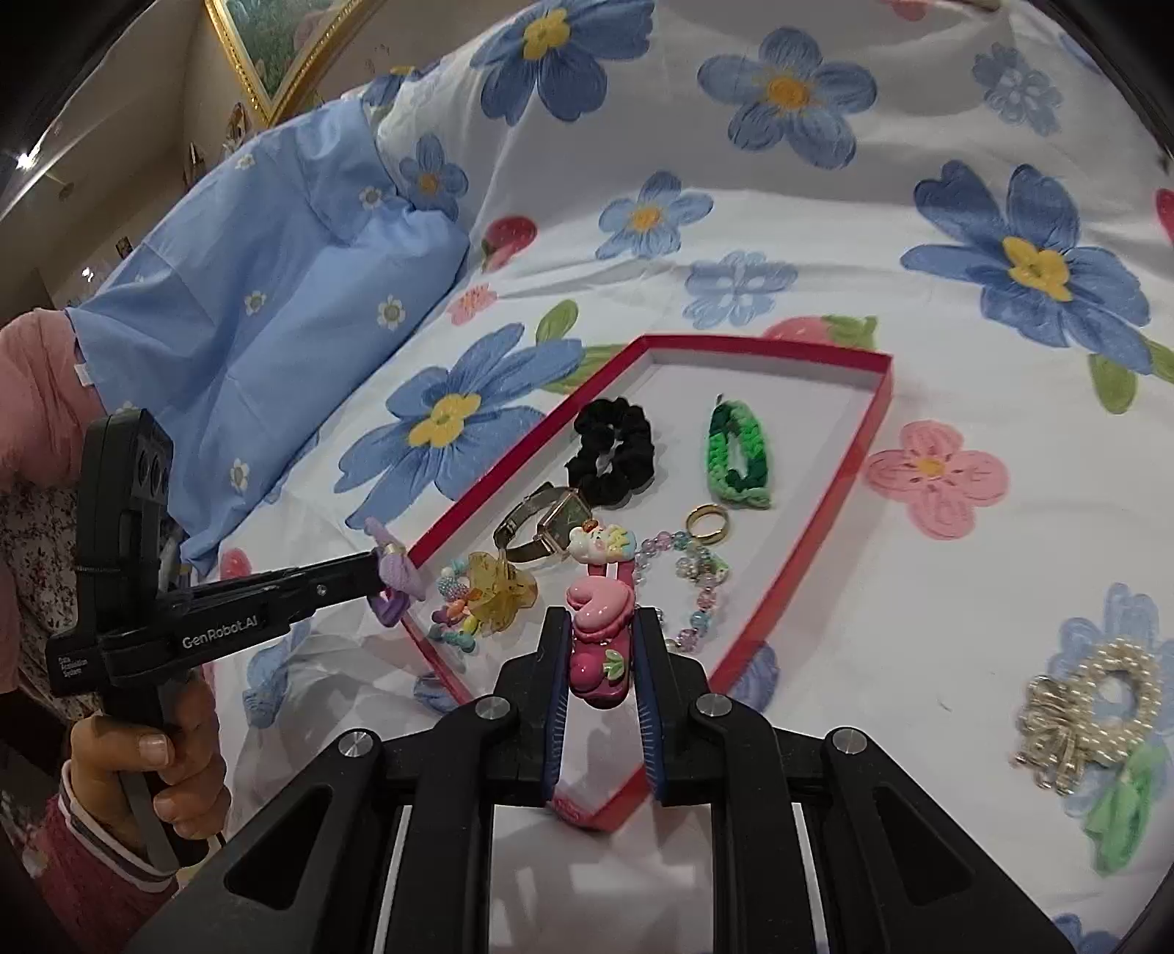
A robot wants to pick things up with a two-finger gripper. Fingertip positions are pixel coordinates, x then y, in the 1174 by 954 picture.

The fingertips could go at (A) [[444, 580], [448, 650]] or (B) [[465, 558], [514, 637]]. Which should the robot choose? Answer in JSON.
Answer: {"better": "B", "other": "misses"}

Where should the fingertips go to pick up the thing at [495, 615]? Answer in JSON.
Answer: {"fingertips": [[495, 553], [507, 624]]}

